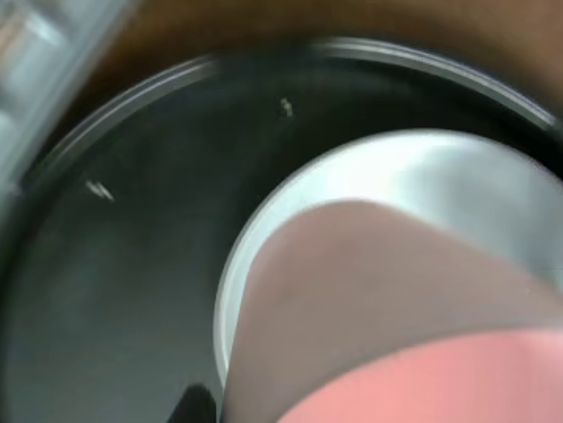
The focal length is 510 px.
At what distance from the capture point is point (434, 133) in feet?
0.815

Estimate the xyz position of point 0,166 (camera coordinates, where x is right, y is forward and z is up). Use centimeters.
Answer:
(-12.5, 21.5, 2.0)

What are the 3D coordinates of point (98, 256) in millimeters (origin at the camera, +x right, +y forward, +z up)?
(-97, 261, -24)

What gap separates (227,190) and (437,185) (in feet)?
0.340

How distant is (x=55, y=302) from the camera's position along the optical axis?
0.857ft

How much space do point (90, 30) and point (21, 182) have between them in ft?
0.270

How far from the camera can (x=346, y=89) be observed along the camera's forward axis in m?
0.261

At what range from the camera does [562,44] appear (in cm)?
27.0

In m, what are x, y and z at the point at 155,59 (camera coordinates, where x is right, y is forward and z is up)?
(-0.065, 0.257, 0.078)

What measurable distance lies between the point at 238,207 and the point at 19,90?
117 millimetres

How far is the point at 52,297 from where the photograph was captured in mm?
261

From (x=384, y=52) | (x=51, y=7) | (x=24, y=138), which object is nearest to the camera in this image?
(x=51, y=7)

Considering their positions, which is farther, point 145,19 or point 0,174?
point 145,19

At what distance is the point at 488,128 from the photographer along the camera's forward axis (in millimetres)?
264

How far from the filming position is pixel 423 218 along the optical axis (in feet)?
0.862

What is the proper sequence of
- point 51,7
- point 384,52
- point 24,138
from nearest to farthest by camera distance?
1. point 51,7
2. point 24,138
3. point 384,52

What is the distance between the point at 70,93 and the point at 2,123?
0.150 feet

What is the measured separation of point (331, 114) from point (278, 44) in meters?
0.044

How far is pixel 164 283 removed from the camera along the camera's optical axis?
264mm

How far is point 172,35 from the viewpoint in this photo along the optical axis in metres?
0.257

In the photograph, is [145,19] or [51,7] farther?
[145,19]

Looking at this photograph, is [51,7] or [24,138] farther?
[24,138]

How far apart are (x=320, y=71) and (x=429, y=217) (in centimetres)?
9.0
